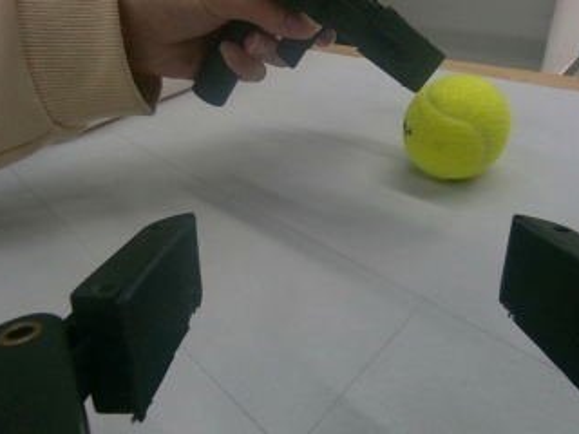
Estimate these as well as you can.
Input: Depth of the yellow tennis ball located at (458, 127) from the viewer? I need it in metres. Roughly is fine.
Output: 0.22m
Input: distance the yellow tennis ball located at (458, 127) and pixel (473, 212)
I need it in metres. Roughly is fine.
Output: 0.05m
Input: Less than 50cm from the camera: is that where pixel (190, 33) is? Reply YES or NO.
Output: YES
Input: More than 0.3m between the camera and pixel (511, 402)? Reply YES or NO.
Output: NO
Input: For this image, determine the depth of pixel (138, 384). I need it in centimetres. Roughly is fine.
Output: 7cm
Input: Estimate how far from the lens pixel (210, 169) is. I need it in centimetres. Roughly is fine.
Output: 32cm
